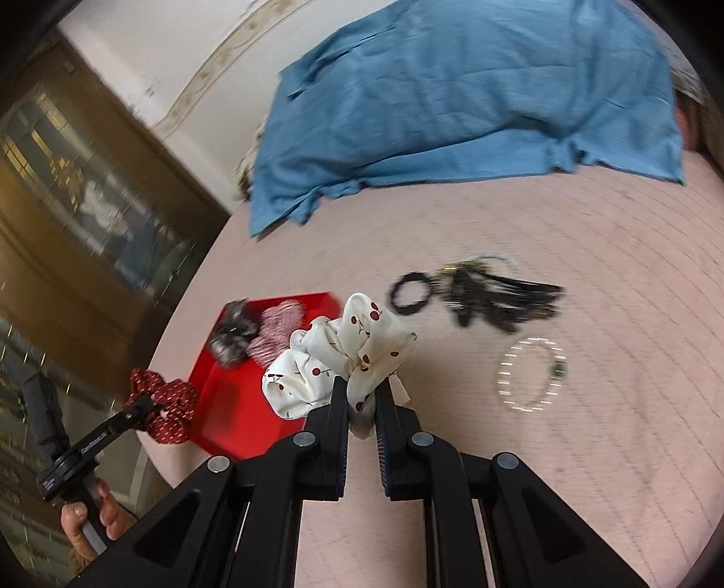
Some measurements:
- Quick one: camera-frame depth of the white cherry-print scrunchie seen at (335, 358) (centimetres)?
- approx. 11.1 cm
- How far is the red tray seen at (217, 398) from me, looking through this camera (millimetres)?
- approx. 372 mm
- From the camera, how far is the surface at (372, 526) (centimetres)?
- approx. 18.7 cm
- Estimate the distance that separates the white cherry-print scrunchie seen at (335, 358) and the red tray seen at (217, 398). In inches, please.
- approx. 13.8 in
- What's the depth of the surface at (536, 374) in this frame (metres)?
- approx. 0.200 m
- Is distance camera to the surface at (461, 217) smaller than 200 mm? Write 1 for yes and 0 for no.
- 0
